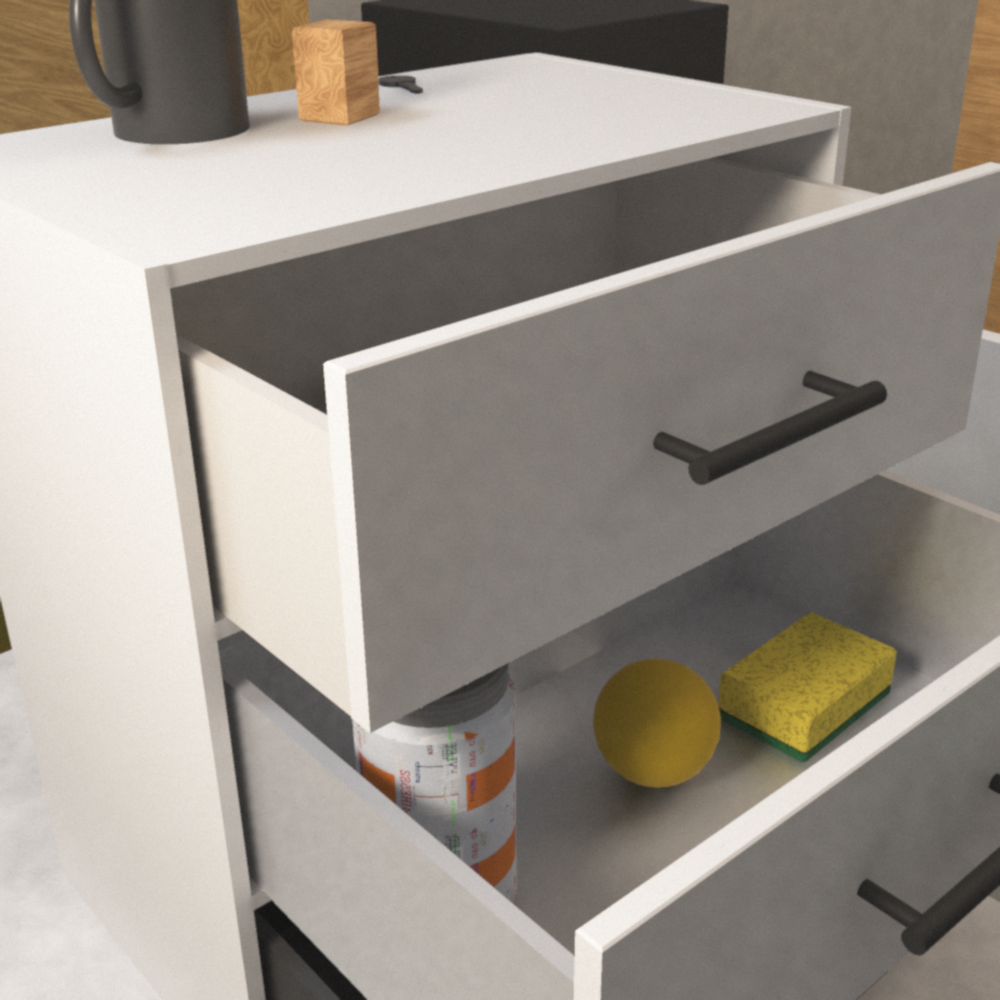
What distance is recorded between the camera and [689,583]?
83.7 cm

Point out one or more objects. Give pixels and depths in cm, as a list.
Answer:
- key (401, 83): 78.0 cm
- sponge (806, 685): 71.2 cm

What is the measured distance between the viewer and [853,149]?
4.880 meters

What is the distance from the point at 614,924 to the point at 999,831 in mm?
281

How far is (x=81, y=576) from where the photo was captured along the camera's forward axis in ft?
2.091

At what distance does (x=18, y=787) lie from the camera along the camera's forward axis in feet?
3.105

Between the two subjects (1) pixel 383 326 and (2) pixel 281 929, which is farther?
(2) pixel 281 929

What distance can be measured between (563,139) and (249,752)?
0.337 m

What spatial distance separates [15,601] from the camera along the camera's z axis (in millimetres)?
745

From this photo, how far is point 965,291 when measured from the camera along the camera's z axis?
656 mm

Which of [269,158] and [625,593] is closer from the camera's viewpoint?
[625,593]

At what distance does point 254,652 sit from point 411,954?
0.547ft

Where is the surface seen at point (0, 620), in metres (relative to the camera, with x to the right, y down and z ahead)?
(-1.053, 0.254, 2.723)

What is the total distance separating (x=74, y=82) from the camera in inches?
80.43

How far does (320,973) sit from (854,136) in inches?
182.31

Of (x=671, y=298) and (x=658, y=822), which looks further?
(x=658, y=822)

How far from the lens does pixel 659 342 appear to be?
0.510 m

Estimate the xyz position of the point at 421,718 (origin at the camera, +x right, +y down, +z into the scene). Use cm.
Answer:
(-3.2, 8.9, 52.6)
